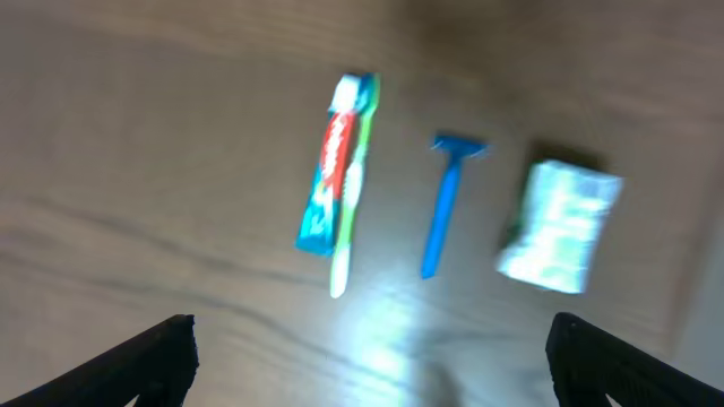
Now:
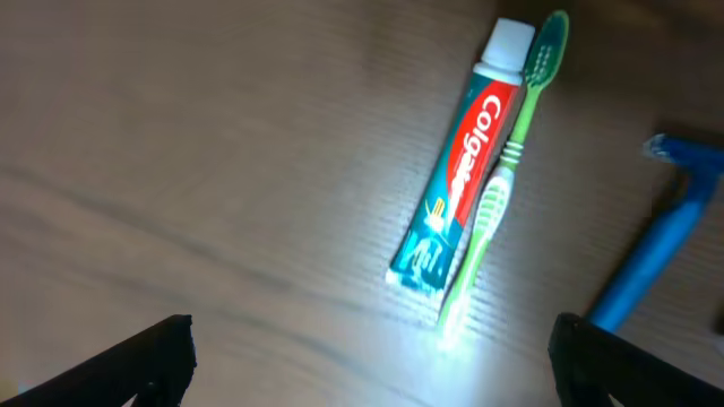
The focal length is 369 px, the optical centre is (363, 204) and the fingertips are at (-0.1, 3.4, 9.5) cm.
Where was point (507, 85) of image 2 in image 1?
[346, 114]
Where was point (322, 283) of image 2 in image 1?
[255, 259]
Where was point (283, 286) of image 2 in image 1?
[228, 266]
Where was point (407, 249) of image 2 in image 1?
[306, 222]
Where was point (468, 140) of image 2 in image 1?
[331, 149]
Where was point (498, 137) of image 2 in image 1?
[347, 146]
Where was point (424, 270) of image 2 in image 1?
[317, 237]
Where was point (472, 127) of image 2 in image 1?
[331, 141]
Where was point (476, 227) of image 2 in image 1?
[345, 202]
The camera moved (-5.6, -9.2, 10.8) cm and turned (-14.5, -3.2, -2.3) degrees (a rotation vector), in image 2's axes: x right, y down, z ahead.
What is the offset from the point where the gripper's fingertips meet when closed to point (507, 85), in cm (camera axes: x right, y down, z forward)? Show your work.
Match in image 1: (346, 114)
Lens distortion: small
Corrected for the turn = (346, 114) rotated by (14.5, 3.2, 2.3) degrees = (372, 6)
Parallax in x = 372 − 507 = -135 px
Pixels from centre = 372 − 363 = 9 px
Depth = (focal length × move right − pixels from centre × move ahead) ÷ parallax = (369 × (-5.6) − 9 × 10.8) ÷ (-135) = (-2066.4 − 97.2) ÷ (-135) = -2163.6 ÷ (-135) = 16.0 cm
Right of the camera = (x − centre x) × depth ÷ focal length = (507 − 363) × 16.0 ÷ 369 = 6.2 cm
Down from the camera = (y − centre y) × depth ÷ focal length = (85 − 204) × 16.0 ÷ 369 = -5.2 cm
Offset = (right, down, depth) − fingertips = (6.2, -5.2, 16.0) − (-0.1, 3.4, 9.5) = (6.3, -8.6, 6.5) cm
Between the fingers? no
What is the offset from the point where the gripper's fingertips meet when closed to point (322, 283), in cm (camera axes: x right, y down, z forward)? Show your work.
Match in image 1: (255, 259)
Lens distortion: small
Corrected for the turn = (255, 259) rotated by (14.5, 3.2, 2.3) degrees = (277, 161)
Parallax in y = 161 − 283 = -122 px
Pixels from centre = 161 − 204 = -43 px
Depth = (focal length × move down − pixels from centre × move ahead) ÷ parallax = (369 × (-9.2) − (-43) × 10.8) ÷ (-122) = (-3394.8 − (-464.4)) ÷ (-122) = -2930.4 ÷ (-122) = 24.0 cm
Right of the camera = (x − centre x) × depth ÷ focal length = (322 − 363) × 24.0 ÷ 369 = -2.7 cm
Down from the camera = (y − centre y) × depth ÷ focal length = (283 − 204) × 24.0 ÷ 369 = 5.1 cm
Offset = (right, down, depth) − fingertips = (-2.7, 5.1, 24.0) − (-0.1, 3.4, 9.5) = (-2.6, 1.7, 14.5) cm
Between the fingers? no
